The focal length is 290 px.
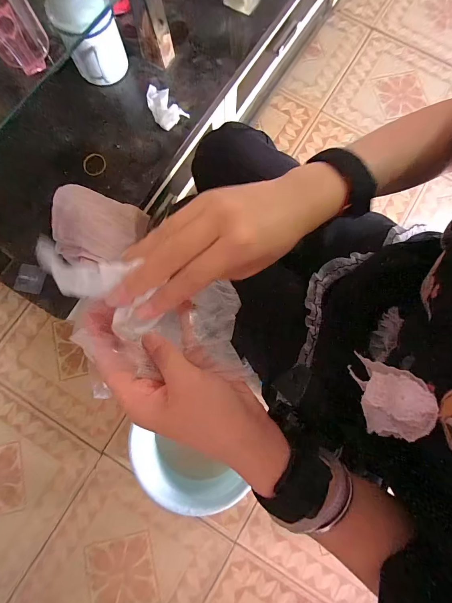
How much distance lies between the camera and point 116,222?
524 mm

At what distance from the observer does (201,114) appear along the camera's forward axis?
0.591 metres

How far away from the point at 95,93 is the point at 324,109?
0.768m

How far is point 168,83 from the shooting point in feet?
1.970

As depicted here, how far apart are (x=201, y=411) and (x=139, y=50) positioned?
2.398ft

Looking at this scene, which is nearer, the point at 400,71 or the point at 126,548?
the point at 126,548

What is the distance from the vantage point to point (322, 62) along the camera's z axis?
101.4cm

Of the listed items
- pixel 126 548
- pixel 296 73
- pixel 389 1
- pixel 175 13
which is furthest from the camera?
pixel 389 1

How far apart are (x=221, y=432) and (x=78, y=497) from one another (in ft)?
2.744

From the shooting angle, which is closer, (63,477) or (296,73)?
(63,477)

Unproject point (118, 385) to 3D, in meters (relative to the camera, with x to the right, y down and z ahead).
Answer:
(-0.067, 0.052, 0.190)

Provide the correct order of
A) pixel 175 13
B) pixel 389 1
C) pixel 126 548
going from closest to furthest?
pixel 175 13 < pixel 126 548 < pixel 389 1

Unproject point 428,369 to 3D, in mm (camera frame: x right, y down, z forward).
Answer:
(218, 71, 312)

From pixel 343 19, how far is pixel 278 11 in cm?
61.5

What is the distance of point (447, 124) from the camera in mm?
247

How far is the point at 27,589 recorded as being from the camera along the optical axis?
30.50 inches

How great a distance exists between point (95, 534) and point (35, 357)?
48.6 centimetres

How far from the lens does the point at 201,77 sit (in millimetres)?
596

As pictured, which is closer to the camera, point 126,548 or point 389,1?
point 126,548

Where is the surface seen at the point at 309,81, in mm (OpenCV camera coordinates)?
(293, -768, 992)

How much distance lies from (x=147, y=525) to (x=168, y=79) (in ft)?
3.446

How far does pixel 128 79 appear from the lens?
1.968 ft

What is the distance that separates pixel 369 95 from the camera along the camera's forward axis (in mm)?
999
